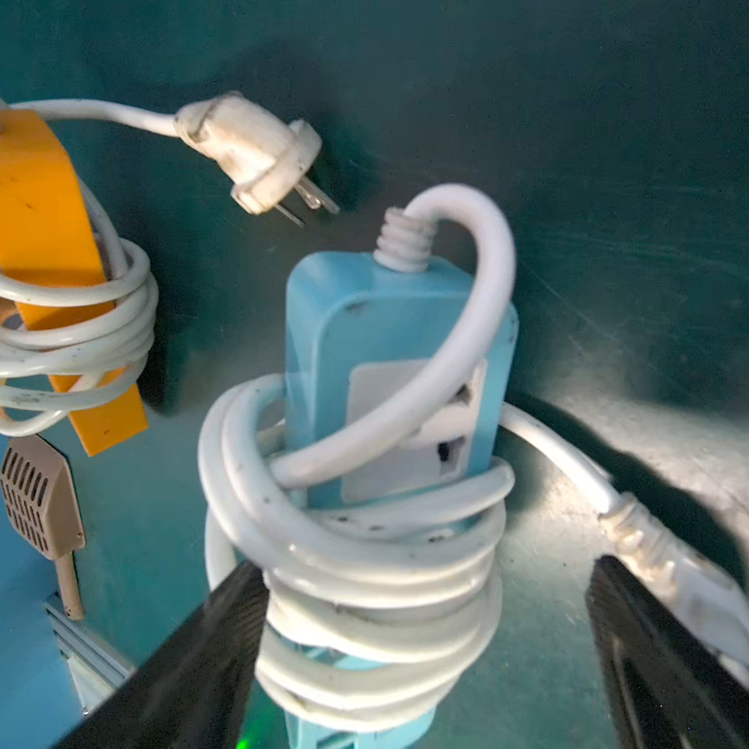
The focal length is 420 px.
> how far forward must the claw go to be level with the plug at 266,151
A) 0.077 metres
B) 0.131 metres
A
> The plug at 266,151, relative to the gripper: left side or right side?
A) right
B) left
B
